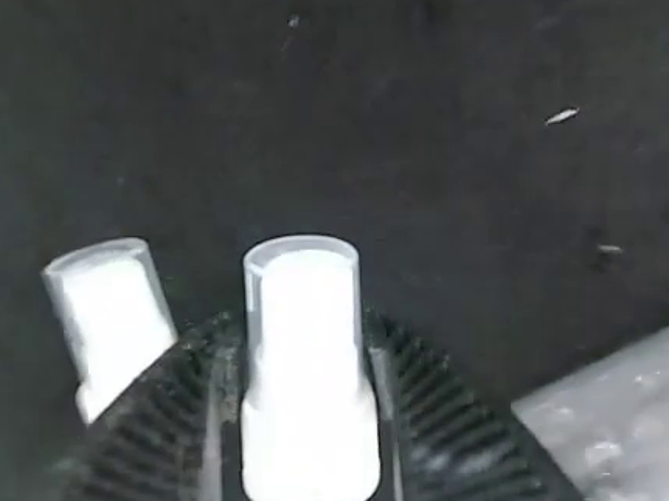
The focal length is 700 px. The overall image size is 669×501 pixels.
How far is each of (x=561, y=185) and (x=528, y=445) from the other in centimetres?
5.5

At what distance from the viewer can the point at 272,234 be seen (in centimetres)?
13.5

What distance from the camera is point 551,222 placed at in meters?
0.14

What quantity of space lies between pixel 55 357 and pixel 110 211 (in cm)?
3.4

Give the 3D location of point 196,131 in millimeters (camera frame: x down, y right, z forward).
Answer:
(-22, -25, 128)

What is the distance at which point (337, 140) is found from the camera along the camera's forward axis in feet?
0.42

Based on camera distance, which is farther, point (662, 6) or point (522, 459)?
point (662, 6)

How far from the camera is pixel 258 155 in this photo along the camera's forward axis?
130 millimetres

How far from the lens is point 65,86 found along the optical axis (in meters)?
0.12

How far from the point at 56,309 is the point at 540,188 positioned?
97 millimetres

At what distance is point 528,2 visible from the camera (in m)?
0.12

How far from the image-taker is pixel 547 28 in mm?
123

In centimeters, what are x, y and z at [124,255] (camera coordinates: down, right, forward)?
(0.1, -4.0, 13.5)

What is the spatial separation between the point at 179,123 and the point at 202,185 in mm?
12

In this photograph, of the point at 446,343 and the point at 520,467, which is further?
the point at 446,343

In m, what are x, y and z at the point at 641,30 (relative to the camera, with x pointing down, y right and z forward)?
(-0.039, 0.054, 0.123)

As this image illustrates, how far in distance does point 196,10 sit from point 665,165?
9.0 centimetres

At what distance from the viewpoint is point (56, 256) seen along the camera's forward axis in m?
0.14

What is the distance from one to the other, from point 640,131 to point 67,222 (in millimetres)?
108

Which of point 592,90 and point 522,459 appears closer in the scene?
point 522,459

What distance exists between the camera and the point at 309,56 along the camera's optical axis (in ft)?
0.41
